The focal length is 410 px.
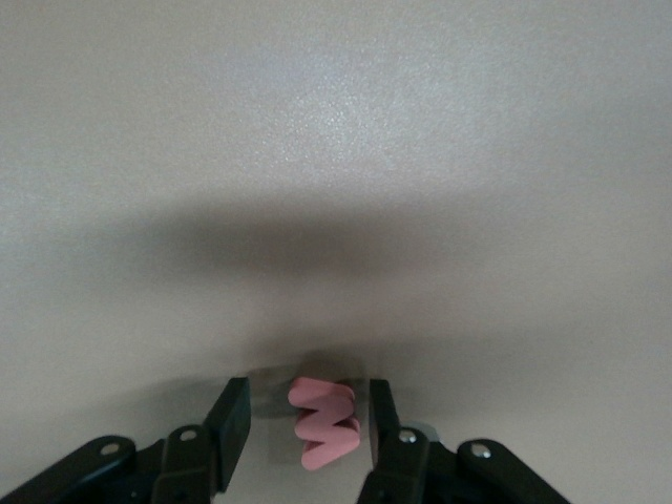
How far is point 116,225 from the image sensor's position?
14.9cm

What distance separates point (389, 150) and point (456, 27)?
0.154ft

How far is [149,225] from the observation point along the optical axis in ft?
0.489

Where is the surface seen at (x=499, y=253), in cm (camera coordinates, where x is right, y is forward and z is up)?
(6.0, 15.1, 0.0)

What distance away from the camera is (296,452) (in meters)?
0.163

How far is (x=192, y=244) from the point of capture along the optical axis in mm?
150

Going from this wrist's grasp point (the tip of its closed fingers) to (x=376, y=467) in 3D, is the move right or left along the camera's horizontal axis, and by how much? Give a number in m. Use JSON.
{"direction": "right", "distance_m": 0.020}

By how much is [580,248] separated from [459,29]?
0.090 metres

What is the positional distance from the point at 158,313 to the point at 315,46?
11.3 centimetres

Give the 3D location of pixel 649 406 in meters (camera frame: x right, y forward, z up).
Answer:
(0.123, 0.160, -0.061)

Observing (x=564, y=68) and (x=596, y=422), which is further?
(x=596, y=422)

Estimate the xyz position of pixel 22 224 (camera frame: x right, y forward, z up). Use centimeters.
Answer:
(-11.7, 14.9, 1.1)

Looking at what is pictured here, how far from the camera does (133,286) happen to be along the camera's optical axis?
0.153 metres

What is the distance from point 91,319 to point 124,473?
7.2cm

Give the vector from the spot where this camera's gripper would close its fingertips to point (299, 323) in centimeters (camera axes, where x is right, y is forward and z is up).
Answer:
(-0.4, -0.9, 3.3)

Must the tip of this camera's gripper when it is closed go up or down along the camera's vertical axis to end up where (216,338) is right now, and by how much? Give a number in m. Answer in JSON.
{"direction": "up", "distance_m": 0.027}

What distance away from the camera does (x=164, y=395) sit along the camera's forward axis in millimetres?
160

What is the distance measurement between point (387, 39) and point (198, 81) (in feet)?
0.221

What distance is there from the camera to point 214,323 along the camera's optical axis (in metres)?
0.155

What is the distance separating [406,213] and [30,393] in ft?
0.535

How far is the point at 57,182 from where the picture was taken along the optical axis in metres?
0.147

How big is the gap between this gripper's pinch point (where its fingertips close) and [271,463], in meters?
0.031

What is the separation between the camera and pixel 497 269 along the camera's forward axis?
0.497 feet
